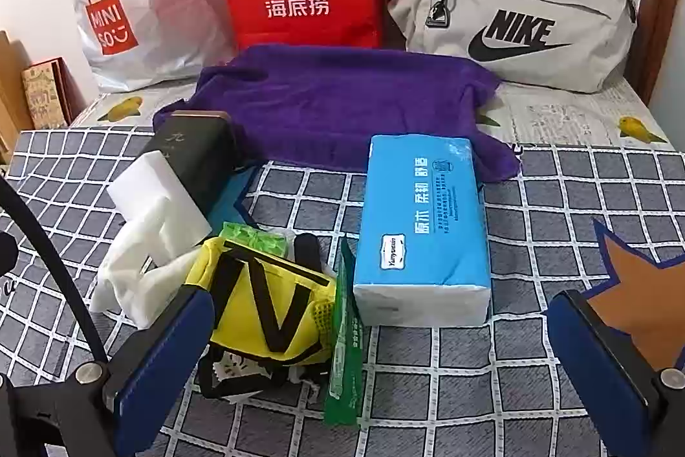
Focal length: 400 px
How much distance lies between the purple towel located at (301, 105) and the tissue pack located at (424, 266), point to point (metres)? Tell me briefly.
Answer:
About 0.309 m, straight-line.
How wide is the tissue pack where the fingers would close on it (metres)? Answer in a sentence.
Answer:
I'd estimate 0.086 m.
Distance of the tissue pack from the lens (metres)? Answer in a sentence.
Answer:
The tissue pack sits about 0.245 m away.
